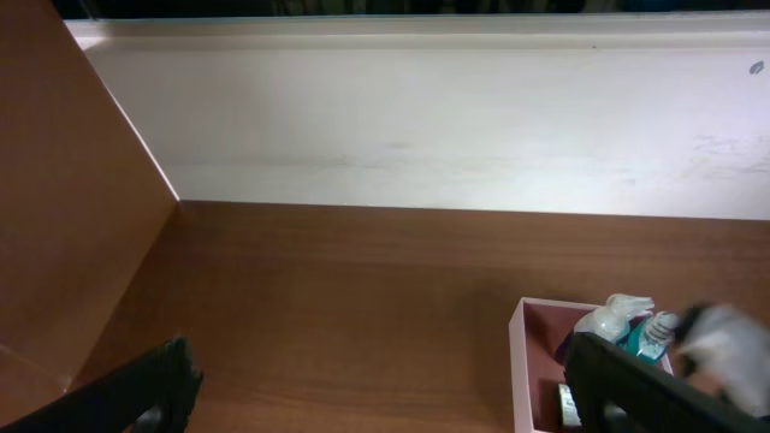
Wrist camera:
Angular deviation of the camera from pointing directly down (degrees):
42 degrees
